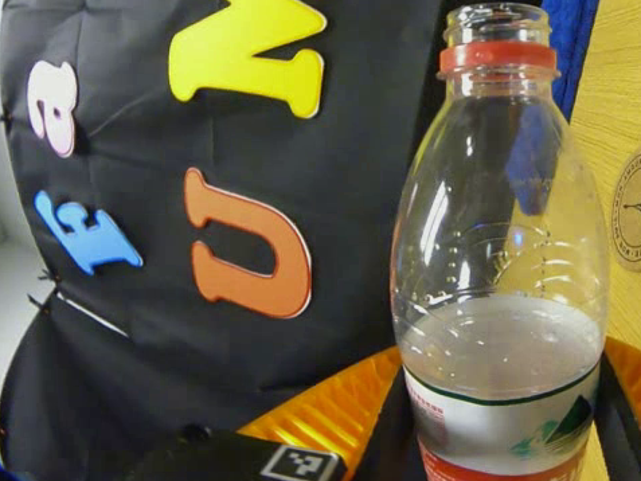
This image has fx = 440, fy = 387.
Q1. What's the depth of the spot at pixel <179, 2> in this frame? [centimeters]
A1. It's roughly 57.9cm from the lens.

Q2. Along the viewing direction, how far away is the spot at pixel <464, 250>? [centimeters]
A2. 8.9cm, roughly.

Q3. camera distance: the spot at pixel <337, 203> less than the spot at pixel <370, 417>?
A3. Nope

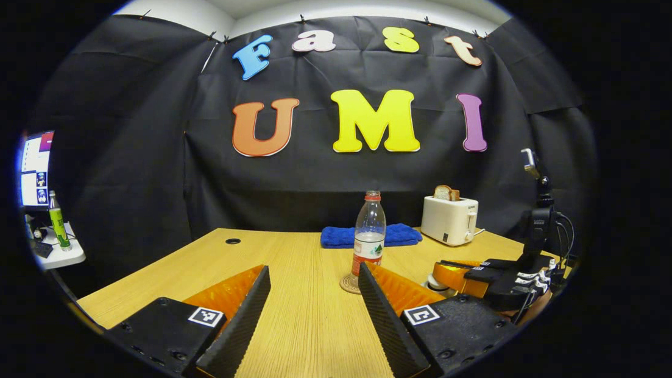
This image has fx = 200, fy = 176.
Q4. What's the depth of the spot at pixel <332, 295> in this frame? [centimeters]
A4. It's roughly 30.4cm from the lens.

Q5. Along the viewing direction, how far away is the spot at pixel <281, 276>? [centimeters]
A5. 35.9cm, roughly.

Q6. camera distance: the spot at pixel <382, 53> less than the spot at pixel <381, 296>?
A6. Nope

